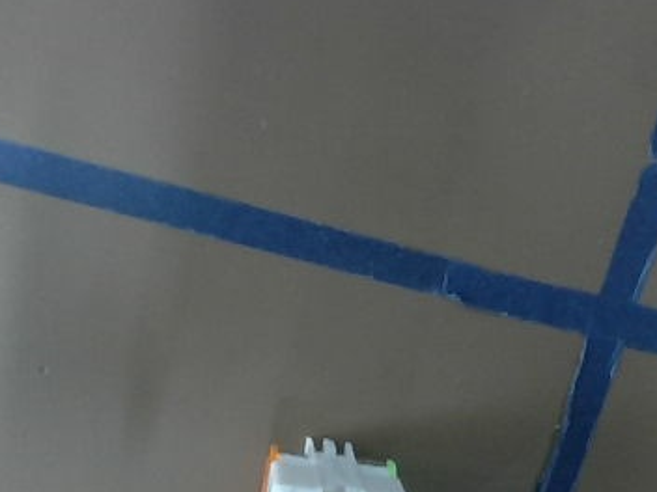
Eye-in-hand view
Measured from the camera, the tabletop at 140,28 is 19.8 centimetres away.
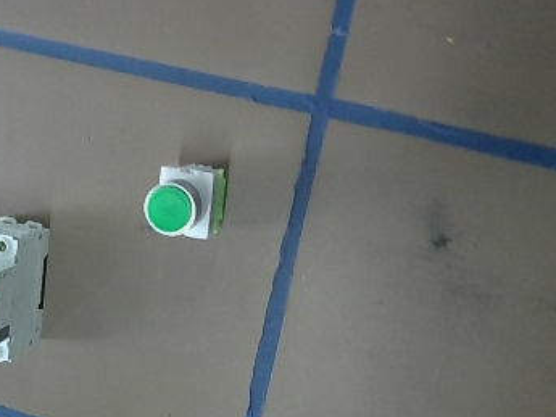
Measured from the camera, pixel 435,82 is 40.7 centimetres away.
